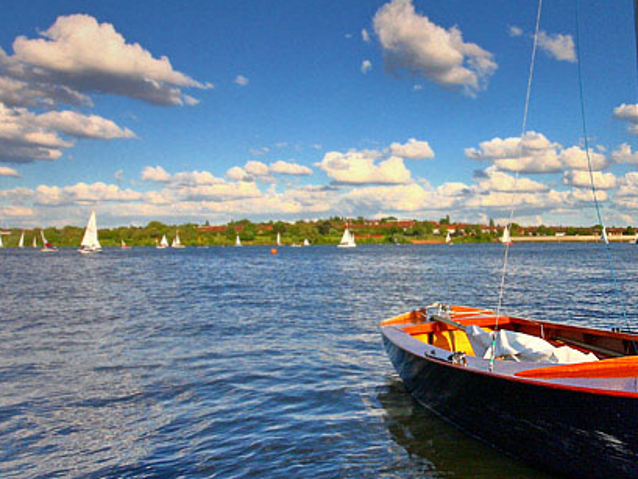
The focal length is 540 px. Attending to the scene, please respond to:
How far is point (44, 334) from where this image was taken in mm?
23736

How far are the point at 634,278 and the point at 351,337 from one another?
34817mm

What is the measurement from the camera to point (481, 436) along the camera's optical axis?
26.7 feet

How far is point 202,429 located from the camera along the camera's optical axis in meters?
10.6

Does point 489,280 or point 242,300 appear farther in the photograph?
point 489,280

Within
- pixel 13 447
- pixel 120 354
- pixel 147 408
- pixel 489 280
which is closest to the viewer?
pixel 13 447

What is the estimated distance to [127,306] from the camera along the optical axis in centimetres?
3327

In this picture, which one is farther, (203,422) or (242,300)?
(242,300)

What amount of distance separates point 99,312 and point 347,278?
2555 cm

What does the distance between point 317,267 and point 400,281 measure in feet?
96.5

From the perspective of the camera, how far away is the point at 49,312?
103 ft

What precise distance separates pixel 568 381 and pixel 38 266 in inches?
3754

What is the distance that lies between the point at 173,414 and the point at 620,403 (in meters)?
9.19

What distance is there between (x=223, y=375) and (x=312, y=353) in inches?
130

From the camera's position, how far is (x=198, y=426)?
10.8 m

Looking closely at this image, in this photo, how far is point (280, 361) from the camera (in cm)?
1629

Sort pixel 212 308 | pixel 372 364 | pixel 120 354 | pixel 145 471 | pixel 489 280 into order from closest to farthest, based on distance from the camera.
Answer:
pixel 145 471, pixel 372 364, pixel 120 354, pixel 212 308, pixel 489 280

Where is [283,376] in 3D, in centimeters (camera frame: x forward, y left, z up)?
(1433, 80, -359)

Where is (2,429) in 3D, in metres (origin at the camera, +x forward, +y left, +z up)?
(11.47, 5.60, -3.58)

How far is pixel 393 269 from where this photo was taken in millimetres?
66926

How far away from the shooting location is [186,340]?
68.0 feet

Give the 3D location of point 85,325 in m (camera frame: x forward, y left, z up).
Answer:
(26.19, 9.62, -3.84)

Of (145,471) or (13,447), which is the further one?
(13,447)
